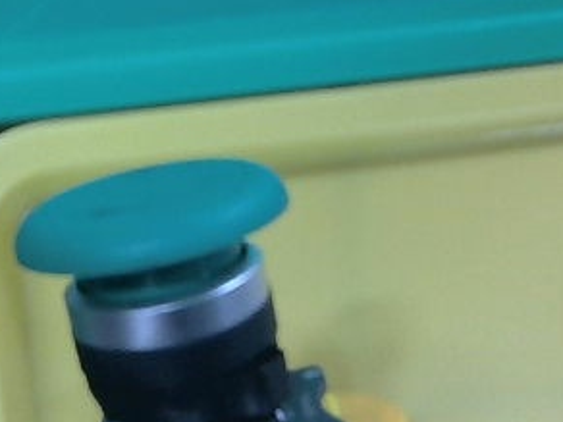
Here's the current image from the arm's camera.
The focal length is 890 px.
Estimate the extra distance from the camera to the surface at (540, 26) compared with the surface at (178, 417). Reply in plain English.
My estimate is 6.6 inches.
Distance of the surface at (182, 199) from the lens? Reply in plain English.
Roughly 5.1 inches from the viewpoint.
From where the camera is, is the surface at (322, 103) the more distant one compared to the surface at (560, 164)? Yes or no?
no
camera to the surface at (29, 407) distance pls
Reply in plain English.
Roughly 11.2 inches.
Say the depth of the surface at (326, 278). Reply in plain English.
I'd say 12.3 inches.
